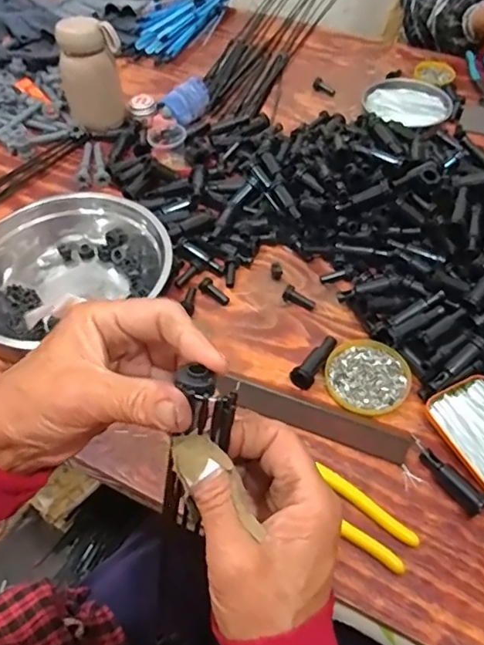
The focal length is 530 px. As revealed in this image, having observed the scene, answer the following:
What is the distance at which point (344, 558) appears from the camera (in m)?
0.443

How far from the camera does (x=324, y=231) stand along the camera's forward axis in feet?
2.105

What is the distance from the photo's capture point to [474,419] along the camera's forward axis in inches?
19.99

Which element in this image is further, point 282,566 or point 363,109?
point 363,109

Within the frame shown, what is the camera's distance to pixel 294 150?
2.382 feet

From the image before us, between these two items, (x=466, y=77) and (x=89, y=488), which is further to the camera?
(x=89, y=488)

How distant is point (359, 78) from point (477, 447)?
2.228 ft

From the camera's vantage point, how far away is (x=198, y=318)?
0.598 m

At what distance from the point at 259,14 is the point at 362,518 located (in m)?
1.010

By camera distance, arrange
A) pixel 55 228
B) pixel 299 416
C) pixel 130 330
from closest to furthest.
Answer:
pixel 130 330 → pixel 299 416 → pixel 55 228

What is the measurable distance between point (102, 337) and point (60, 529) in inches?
41.32

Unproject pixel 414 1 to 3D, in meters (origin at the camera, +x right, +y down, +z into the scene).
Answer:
(0.364, -0.675, 1.144)

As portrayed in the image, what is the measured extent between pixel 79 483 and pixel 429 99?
97.5 centimetres

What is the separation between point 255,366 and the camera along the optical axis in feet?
1.831

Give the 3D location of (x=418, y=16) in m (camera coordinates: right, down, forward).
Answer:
(0.373, -0.645, 1.144)

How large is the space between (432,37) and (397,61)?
0.242 meters

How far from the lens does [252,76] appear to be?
0.914 m

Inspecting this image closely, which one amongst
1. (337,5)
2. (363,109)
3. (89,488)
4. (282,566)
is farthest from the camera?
(337,5)

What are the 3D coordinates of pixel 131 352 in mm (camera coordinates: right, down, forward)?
(-60, 16, 291)

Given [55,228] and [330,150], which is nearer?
[55,228]

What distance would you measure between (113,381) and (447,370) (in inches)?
14.28

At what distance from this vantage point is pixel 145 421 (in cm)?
25.4

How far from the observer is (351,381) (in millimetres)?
541
